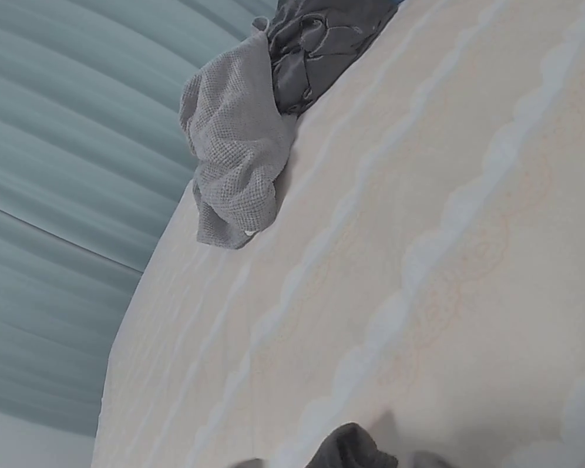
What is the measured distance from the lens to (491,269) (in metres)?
0.09

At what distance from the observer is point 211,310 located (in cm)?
28.9

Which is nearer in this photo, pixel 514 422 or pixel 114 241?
pixel 514 422

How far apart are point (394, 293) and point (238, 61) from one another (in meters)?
0.30

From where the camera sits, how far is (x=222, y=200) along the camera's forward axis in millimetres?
265

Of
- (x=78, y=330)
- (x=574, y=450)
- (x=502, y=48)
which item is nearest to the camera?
(x=574, y=450)

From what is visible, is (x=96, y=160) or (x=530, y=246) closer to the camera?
(x=530, y=246)

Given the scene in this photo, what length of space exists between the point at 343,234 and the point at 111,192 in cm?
154.0

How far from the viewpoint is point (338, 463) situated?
7.7 centimetres

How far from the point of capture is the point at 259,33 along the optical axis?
352mm

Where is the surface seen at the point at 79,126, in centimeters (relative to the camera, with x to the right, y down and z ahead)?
(-97.6, -52.9, 127.0)

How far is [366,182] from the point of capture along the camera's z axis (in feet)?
0.57

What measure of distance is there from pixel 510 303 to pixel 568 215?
3.5cm

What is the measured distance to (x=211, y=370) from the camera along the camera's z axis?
231mm

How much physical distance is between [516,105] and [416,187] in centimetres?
6.0

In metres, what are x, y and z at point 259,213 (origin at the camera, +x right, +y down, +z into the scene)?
(-0.027, -0.017, 0.260)

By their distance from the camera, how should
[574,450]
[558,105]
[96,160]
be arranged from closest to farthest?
[574,450]
[558,105]
[96,160]

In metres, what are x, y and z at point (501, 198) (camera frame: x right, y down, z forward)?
(0.076, -0.016, 0.098)

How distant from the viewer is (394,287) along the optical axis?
0.12m

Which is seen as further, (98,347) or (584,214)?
(98,347)

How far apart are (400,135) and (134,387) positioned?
0.59m

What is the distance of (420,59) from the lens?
0.660 ft

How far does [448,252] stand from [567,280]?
1.78 inches
